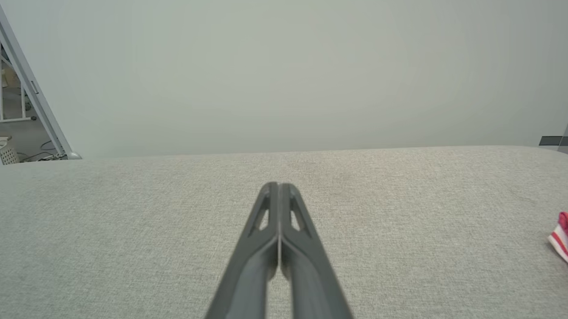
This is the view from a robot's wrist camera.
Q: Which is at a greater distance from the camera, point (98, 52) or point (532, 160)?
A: Point (98, 52)
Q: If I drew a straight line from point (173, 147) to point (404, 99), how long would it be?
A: Roughly 54.8 cm
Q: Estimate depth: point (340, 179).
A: Roughly 37.5 cm
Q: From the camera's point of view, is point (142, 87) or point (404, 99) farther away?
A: Point (142, 87)
